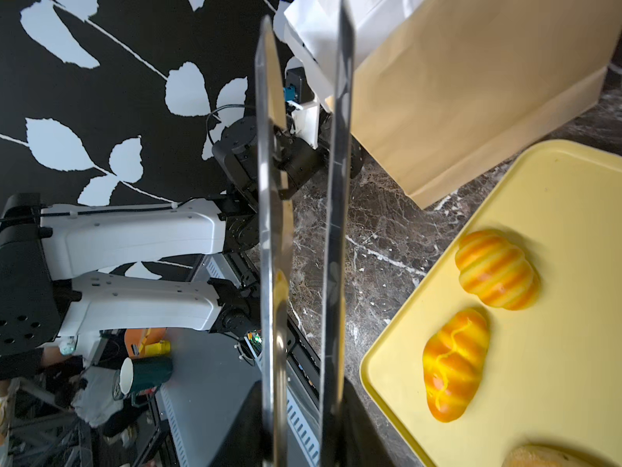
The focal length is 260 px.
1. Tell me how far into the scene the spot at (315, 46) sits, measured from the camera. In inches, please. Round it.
11 in
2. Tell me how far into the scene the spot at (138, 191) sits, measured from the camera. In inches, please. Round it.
23 in
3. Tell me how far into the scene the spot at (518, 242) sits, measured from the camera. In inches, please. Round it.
13 in
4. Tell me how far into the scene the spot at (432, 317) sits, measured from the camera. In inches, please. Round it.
14 in
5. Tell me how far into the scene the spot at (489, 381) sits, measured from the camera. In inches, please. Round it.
12 in
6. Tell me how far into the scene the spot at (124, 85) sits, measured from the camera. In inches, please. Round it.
19 in
